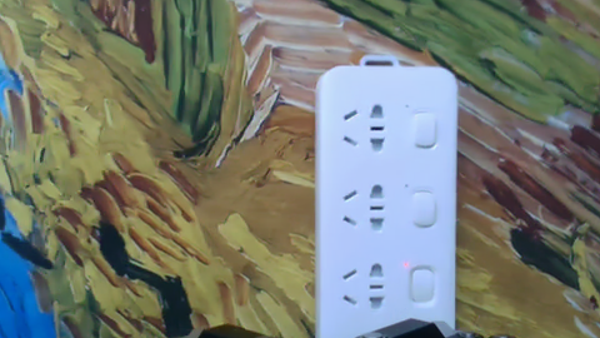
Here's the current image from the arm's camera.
The camera sees the strip @ (386, 200) at a depth of 29 centimetres.
The range from the camera to pixel (136, 252) is 31 centimetres.
Between pixel (316, 326) and the strip @ (386, 200), the distance is 8 centimetres.
The distance from the camera to pixel (580, 284) is 33 centimetres.
